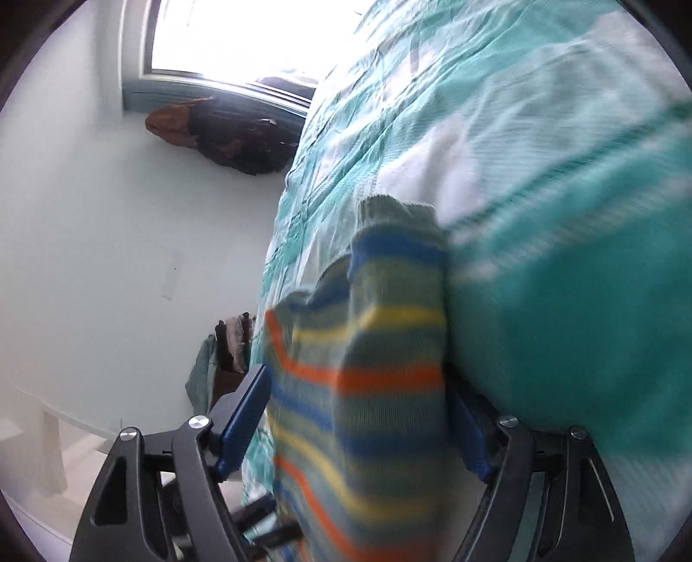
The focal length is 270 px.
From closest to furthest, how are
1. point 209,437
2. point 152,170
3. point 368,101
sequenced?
point 209,437 → point 368,101 → point 152,170

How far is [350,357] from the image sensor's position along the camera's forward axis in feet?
0.291

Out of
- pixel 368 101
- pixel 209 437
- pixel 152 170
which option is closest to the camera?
pixel 209 437

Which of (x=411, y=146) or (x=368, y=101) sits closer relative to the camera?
(x=411, y=146)

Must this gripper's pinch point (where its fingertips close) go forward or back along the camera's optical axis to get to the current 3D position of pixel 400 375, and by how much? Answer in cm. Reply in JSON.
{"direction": "back", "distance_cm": 4.5}

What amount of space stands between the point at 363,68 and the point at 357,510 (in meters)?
0.517

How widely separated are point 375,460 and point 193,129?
2.284 metres

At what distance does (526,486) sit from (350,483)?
0.063 metres

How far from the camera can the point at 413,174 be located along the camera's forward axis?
0.456 feet

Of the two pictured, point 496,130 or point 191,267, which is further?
point 191,267

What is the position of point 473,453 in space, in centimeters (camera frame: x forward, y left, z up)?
(6.5, -3.8, -4.8)

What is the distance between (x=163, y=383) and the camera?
1397 millimetres

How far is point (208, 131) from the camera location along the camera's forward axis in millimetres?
1527

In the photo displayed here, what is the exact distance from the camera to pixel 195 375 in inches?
54.66

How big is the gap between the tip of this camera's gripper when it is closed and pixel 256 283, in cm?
183.3

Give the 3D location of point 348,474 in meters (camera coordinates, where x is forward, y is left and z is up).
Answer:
(0.083, 0.000, -0.065)

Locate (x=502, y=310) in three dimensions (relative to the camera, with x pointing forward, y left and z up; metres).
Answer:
(0.077, -0.050, -0.004)

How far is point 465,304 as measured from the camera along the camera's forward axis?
91 mm

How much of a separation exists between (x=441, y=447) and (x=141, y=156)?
8.416 ft

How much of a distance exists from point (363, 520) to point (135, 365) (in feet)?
6.390

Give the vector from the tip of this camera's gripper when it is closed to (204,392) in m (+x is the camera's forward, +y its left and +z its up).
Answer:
(1.161, 0.833, -0.506)

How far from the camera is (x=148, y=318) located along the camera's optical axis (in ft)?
4.669

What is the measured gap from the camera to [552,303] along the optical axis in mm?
61

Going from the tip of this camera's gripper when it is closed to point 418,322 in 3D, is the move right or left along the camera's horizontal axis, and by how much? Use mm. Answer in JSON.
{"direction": "right", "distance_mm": 22}

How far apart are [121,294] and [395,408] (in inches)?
79.97

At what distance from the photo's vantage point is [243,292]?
1.775 m
